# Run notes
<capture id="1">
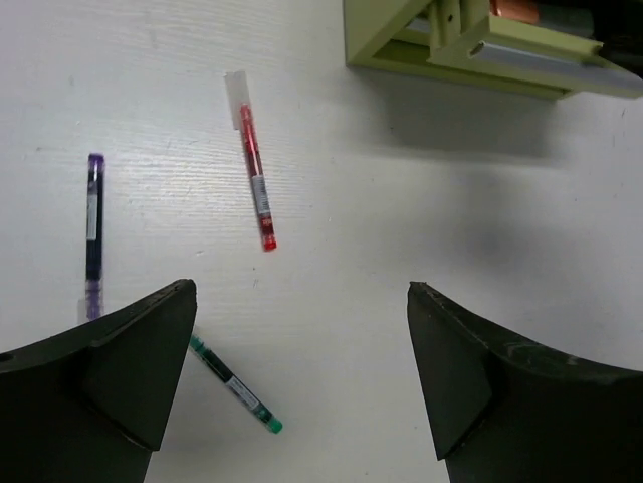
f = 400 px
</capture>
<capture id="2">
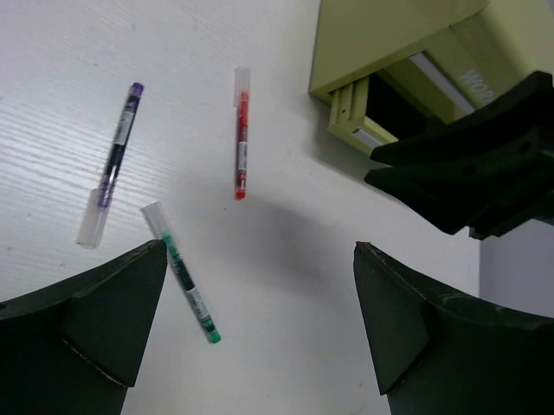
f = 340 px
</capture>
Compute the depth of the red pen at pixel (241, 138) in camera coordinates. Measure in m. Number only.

0.352

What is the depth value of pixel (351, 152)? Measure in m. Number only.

0.475

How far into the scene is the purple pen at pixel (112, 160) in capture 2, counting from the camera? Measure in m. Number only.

0.271

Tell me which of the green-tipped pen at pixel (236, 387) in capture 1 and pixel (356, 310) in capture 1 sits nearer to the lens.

green-tipped pen at pixel (236, 387) in capture 1

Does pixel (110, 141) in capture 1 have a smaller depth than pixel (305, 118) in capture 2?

Yep.

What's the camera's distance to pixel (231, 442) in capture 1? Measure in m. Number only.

0.295

